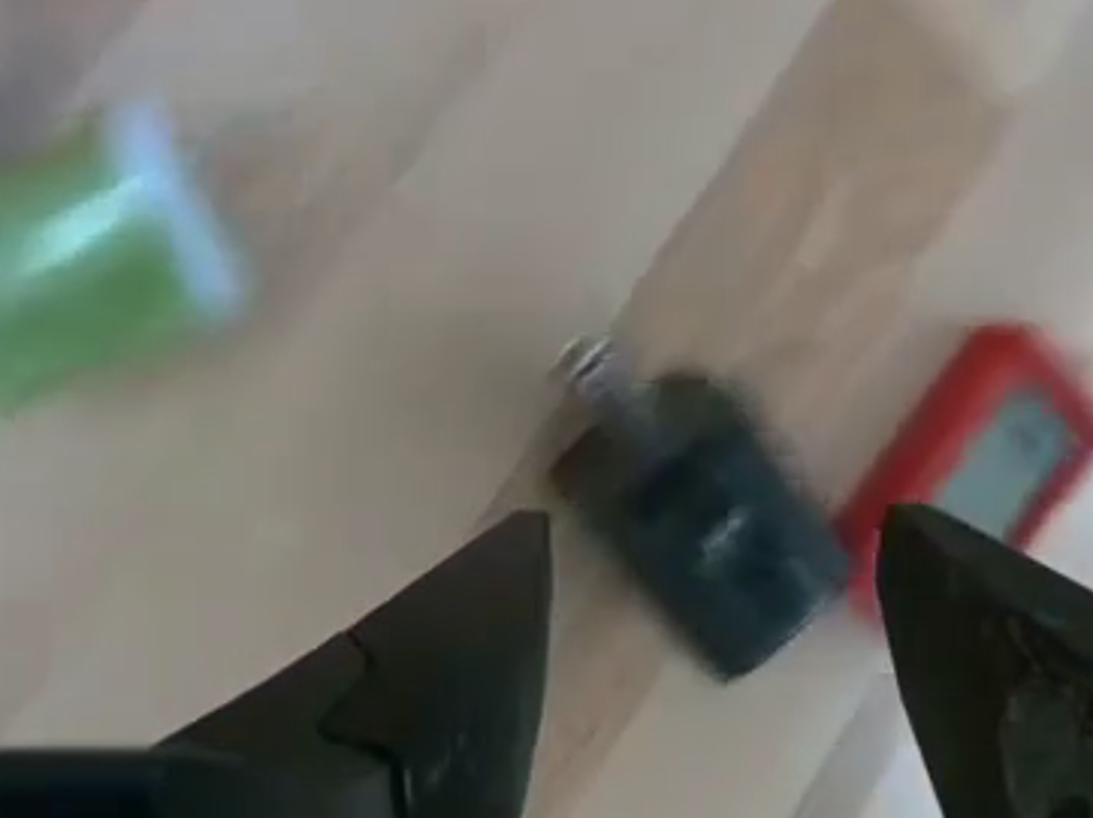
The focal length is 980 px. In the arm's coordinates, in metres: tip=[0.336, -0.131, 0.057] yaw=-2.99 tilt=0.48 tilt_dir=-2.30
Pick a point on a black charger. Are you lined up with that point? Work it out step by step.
Black charger: pixel (708, 538)
Where the gripper would land: (607, 495)
Gap right in the image ≈ 0.014 m
Gap up in the image ≈ -0.007 m
Image right, in the arm's axes = (cos(yaw), sin(yaw)) = (cos(-2.99), sin(-2.99)) = (-0.989, -0.151)
Image up, in the arm's axes = (-sin(yaw), cos(yaw)) = (0.151, -0.989)
Move = gap right · image right + gap up · image up = 0.014 · (-0.989, -0.151) + (-0.007) · (0.151, -0.989) = (-0.015, 0.005) m
Goal = tip + move = (0.336, -0.131) + (-0.015, 0.005) = (0.321, -0.126) m
Length of the move = √((-0.015)² + 0.005²) = 0.016 m
Lined up (within 0.02 m)? 0.016 < 0.02, so yes
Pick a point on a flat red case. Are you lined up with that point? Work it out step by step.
Flat red case: pixel (979, 448)
Where the gripper would land: (607, 495)
Gap right in the image ≈ 0.082 m
Gap up in the image ≈ 0.002 m
Image right, in the arm's axes = (cos(yaw), sin(yaw)) = (cos(-2.99), sin(-2.99)) = (-0.989, -0.151)
Image up, in the arm's axes = (-sin(yaw), cos(yaw)) = (0.151, -0.989)
Move = gap right · image right + gap up · image up = 0.082 · (-0.989, -0.151) + 0.002 · (0.151, -0.989) = (-0.081, -0.014) m
Goal = tip + move = (0.336, -0.131) + (-0.081, -0.014) = (0.255, -0.145) m
Length of the move = √((-0.081)² + (-0.014)²) = 0.082 m
Lined up (within 0.02 m)? 0.082 ≥ 0.02, so no
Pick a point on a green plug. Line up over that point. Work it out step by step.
Green plug: pixel (58, 267)
Where the gripper would land: (607, 495)
Gap right in the image ≈ -0.071 m
Gap up in the image ≈ 0.032 m
Image right, in the arm's axes = (cos(yaw), sin(yaw)) = (cos(-2.99), sin(-2.99)) = (-0.989, -0.151)
Image up, in the arm's axes = (-sin(yaw), cos(yaw)) = (0.151, -0.989)
Move = gap right · image right + gap up · image up = -0.071 · (-0.989, -0.151) + 0.032 · (0.151, -0.989) = (0.075, -0.021) m
Goal = tip + move = (0.336, -0.131) + (0.075, -0.021) = (0.411, -0.152) m
Length of the move = √(0.075² + (-0.021)²) = 0.078 m
Lined up before moving (within 0.02 m)? 0.078 ≥ 0.02, so no
